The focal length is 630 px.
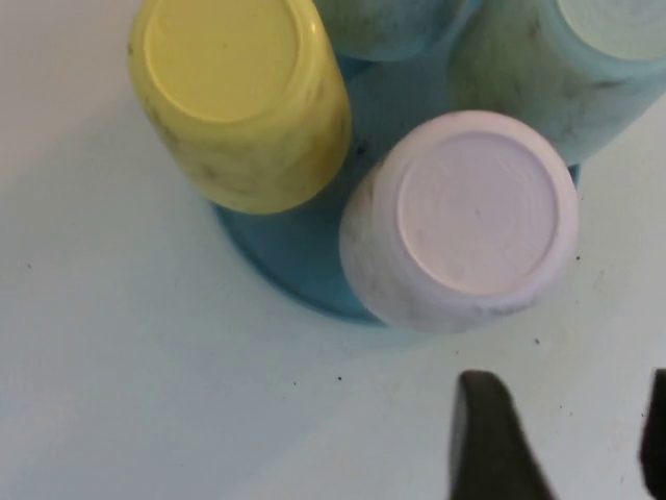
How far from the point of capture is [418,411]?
31.4cm

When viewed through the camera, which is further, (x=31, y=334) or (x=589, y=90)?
(x=31, y=334)

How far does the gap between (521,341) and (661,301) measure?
0.07 m

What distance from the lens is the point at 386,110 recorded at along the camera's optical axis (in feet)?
1.06

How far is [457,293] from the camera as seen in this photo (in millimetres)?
175

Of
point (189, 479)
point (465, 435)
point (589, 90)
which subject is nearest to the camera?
point (465, 435)

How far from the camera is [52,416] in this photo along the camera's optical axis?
31.6 cm

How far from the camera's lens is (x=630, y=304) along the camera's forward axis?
1.046 ft

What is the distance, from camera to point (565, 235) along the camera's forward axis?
0.578ft

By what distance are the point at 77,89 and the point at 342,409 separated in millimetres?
216

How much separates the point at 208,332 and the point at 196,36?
0.17 metres

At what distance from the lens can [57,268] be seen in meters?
0.32

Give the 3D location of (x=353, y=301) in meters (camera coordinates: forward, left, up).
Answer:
(0.315, -0.012, -0.022)

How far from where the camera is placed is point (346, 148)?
0.25 m

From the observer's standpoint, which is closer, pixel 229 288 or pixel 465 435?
pixel 465 435

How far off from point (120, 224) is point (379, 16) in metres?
0.17

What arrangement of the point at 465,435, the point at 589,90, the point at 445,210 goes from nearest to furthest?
the point at 465,435 → the point at 445,210 → the point at 589,90

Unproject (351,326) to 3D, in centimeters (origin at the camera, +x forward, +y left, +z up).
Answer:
(31.8, -1.1, -3.4)

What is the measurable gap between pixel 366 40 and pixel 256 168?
0.08 m

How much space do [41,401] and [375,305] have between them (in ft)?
0.64

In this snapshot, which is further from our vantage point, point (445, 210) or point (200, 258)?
point (200, 258)

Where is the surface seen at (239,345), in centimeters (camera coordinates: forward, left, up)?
(31.8, 4.5, -4.4)

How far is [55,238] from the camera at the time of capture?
32.4 centimetres
